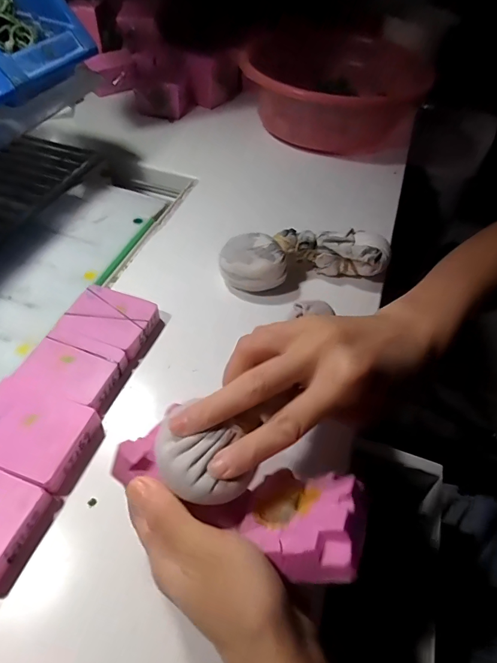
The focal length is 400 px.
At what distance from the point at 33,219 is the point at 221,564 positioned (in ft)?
1.35

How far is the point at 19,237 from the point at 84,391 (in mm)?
217

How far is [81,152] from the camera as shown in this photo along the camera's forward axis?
0.54 m

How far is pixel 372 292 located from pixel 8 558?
36.2 centimetres

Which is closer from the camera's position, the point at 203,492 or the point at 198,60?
the point at 203,492

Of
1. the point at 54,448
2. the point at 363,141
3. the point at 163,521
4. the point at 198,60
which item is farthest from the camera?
the point at 198,60

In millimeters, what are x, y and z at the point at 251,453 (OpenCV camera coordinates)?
(2, 60, 195)

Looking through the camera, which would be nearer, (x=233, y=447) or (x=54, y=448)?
(x=233, y=447)

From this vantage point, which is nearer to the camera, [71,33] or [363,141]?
[71,33]

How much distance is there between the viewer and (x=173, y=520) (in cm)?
18.9

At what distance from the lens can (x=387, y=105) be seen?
1.608ft

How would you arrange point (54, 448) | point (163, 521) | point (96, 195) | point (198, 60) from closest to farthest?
point (163, 521) < point (54, 448) < point (96, 195) < point (198, 60)

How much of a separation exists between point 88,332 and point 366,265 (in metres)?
0.26

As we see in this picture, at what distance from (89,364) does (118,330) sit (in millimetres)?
38

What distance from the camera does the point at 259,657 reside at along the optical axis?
0.530 feet

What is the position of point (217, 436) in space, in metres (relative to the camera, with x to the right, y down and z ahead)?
(-0.016, 0.054, 0.204)

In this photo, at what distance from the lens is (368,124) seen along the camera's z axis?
1.675 feet

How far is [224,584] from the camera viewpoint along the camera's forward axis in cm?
17.3

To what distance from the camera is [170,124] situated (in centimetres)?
62.4

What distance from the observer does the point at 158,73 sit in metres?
0.65

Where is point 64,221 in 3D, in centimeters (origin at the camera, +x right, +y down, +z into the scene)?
(-20.1, -12.0, 43.3)

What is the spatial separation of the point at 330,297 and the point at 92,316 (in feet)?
0.75

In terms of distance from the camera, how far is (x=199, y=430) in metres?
0.20
